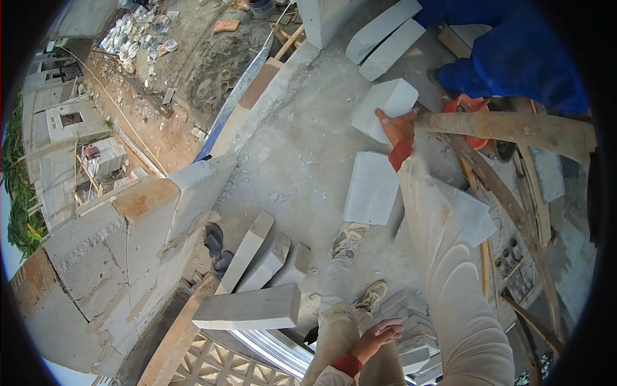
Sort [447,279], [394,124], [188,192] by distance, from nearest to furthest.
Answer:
1. [447,279]
2. [394,124]
3. [188,192]

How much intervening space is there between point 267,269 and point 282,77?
0.813 m

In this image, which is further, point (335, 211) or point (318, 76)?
point (335, 211)

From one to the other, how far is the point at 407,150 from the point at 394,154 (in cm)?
3.6

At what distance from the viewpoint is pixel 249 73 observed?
109.76 inches

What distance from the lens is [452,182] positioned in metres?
0.781

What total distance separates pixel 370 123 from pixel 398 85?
0.151m

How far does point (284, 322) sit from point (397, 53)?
41.72 inches

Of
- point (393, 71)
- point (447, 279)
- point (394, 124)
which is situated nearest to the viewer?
point (447, 279)

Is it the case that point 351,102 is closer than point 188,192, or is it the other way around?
point 188,192

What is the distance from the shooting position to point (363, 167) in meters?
0.743

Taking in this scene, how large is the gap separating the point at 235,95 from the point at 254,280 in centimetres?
304.3

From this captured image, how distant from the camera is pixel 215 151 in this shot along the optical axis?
1901 mm

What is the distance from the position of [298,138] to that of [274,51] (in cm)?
150.1

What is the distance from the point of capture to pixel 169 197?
419 mm

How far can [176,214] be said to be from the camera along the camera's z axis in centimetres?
51.1

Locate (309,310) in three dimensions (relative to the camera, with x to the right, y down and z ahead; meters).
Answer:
(0.052, 0.746, 1.167)

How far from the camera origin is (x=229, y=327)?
0.740 m

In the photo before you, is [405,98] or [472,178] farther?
[472,178]

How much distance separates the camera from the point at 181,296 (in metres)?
1.274

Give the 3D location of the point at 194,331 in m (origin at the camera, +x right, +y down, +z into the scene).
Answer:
(-0.676, 0.835, 0.899)

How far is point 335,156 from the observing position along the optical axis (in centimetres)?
82.4

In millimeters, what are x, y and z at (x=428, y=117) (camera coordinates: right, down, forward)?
(387, -250, 480)
